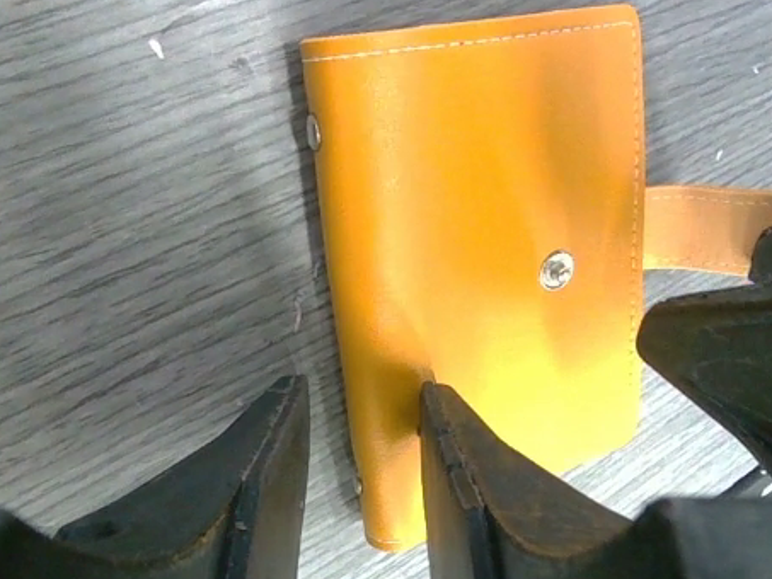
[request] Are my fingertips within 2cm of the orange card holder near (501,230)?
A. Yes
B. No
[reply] B
